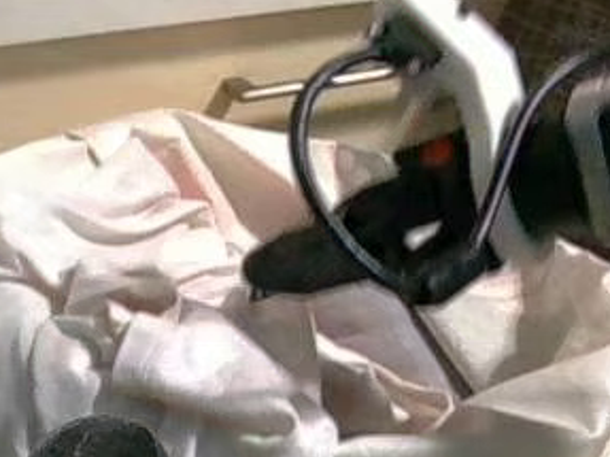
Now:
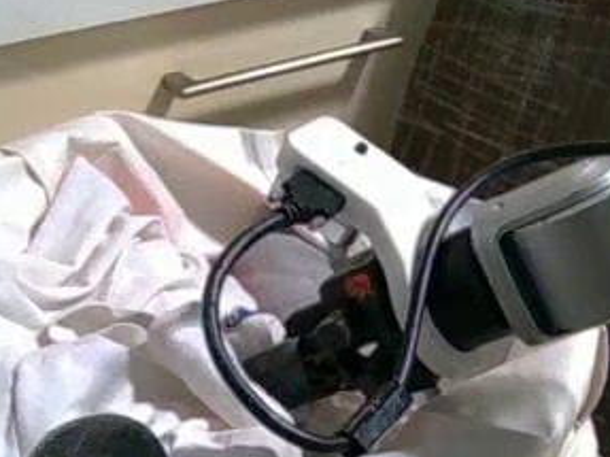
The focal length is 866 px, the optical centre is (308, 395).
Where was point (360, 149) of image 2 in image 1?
moved
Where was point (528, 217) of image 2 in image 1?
moved
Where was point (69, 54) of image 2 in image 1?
[135, 51]
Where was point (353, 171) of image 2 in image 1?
moved
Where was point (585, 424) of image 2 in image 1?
out of view
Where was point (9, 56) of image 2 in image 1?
[79, 48]
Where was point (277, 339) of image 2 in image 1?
moved
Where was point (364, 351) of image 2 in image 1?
moved
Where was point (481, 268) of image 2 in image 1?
moved
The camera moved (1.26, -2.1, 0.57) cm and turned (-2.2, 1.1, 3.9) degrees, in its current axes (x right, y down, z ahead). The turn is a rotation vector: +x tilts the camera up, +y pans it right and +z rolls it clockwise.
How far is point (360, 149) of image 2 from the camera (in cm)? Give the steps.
Match in image 1: it moved, so can't triangulate
Depth by eye ~ 33.8 cm
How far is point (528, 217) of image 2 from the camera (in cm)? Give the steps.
Match in image 1: it moved, so can't triangulate
Depth by eye ~ 29.9 cm
